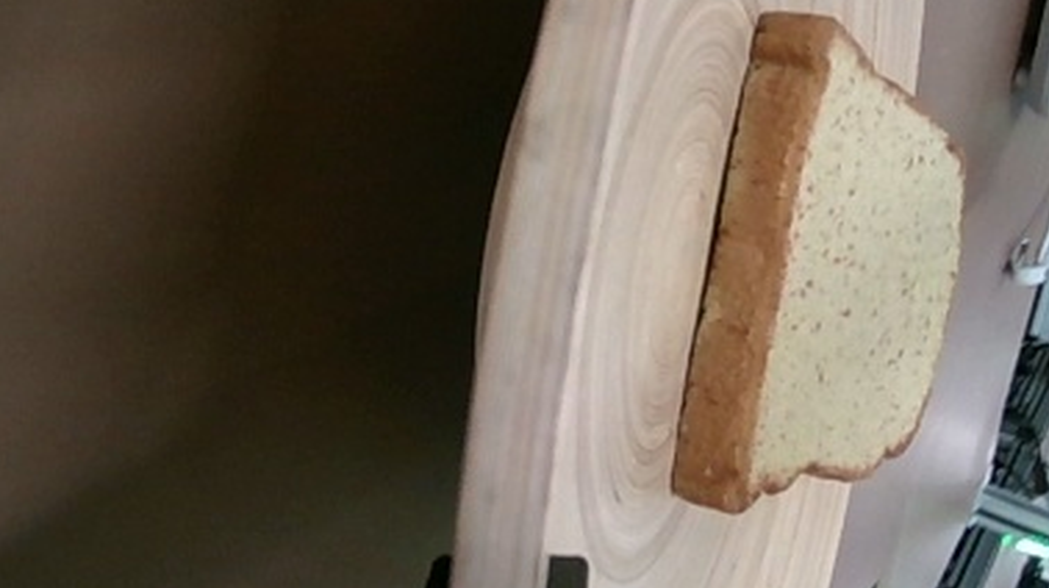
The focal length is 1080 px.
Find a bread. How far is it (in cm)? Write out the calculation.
Pixel: (833, 259)
Opposite edges: (791, 481), (871, 67)
Size in pixels = √((871 - 791)² + (481 - 67)²) = 422 px
Real size ≈ 8.8 cm
Distance from the camera = focal length · real size / size in pixels = 1080 · 8.8 / 422 = 22.5 cm
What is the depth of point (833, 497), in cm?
32.3
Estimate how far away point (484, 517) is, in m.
0.10
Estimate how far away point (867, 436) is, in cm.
26.2
